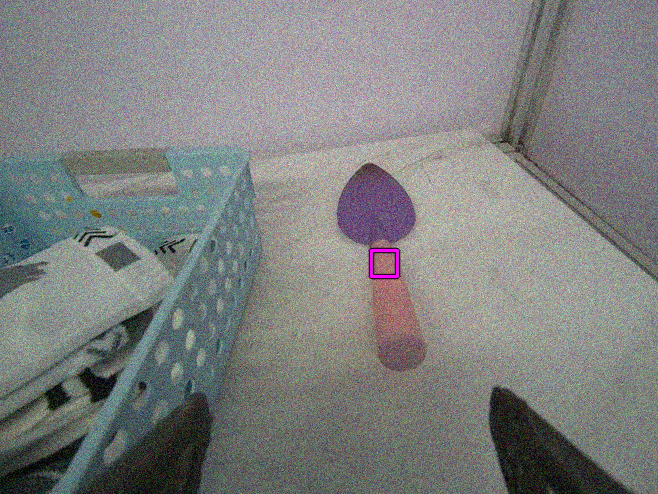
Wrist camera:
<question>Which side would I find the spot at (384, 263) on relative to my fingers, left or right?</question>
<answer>Right.</answer>
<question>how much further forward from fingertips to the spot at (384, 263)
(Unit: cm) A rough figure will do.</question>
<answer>About 11 cm.</answer>
